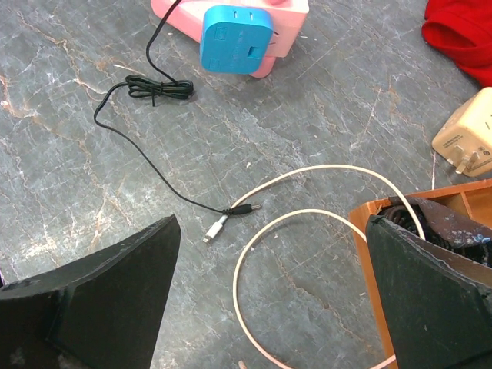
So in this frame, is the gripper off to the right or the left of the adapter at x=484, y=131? Left
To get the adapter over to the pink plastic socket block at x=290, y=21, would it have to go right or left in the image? Left
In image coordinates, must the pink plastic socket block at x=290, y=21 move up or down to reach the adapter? Down
